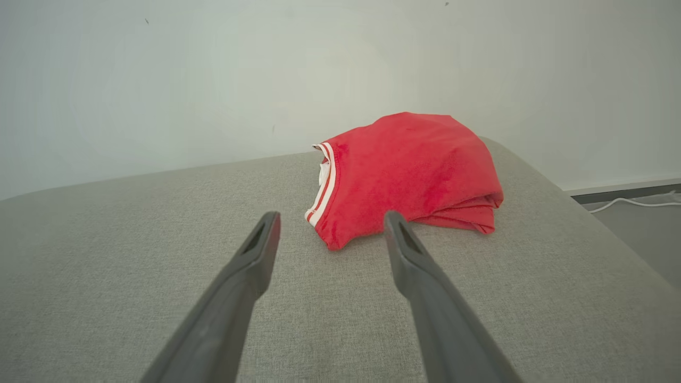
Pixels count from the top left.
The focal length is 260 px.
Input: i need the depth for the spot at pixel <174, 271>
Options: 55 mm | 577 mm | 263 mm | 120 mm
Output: 263 mm
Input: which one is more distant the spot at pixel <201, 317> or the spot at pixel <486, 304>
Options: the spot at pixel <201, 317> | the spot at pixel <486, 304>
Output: the spot at pixel <486, 304>
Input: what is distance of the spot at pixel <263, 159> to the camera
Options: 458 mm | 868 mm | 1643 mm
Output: 458 mm
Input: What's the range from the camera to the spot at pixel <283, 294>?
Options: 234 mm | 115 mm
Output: 234 mm
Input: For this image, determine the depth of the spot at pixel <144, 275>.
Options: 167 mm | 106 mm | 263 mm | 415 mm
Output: 263 mm
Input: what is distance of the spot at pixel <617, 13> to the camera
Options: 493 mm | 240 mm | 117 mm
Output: 493 mm
